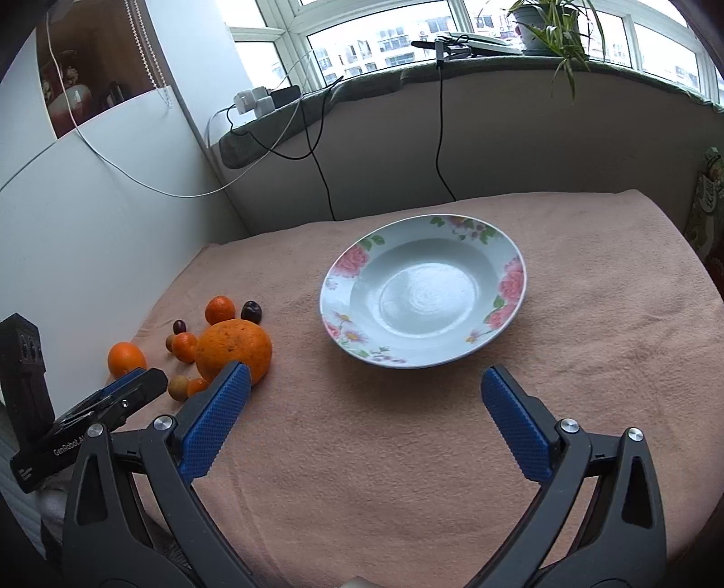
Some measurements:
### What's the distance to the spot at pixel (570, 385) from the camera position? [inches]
5.6 inches.

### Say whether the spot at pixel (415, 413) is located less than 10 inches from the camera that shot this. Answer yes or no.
Yes.

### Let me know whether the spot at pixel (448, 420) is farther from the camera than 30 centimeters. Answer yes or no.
No.

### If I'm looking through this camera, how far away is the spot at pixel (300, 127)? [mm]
443 millimeters.

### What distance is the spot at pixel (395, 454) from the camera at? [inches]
6.1 inches.

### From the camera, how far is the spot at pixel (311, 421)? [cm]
19.0 centimeters.

